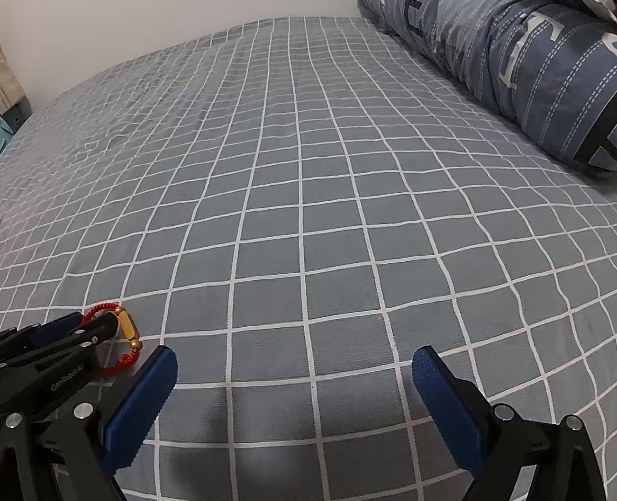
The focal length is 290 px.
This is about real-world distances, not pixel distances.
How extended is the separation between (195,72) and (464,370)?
0.799m

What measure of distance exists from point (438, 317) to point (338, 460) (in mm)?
107

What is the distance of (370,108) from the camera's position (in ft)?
1.286

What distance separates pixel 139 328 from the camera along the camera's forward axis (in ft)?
0.589

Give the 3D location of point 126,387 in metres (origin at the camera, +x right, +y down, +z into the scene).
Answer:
(-0.058, 0.043, 0.072)

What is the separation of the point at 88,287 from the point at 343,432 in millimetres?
241

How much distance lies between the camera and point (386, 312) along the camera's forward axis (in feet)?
0.582

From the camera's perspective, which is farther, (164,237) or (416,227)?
(164,237)

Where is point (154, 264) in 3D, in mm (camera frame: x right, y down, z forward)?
(-128, 10, 220)

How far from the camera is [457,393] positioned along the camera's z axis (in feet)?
0.251

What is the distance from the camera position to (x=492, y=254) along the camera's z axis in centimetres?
19.3

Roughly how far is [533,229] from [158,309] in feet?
1.031

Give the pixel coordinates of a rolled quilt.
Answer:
[526, 56]

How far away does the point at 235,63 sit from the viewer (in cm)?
60.1

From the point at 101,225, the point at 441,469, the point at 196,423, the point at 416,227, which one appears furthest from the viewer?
the point at 101,225

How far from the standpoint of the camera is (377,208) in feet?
0.786

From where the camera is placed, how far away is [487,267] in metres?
0.186

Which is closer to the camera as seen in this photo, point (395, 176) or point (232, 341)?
point (232, 341)
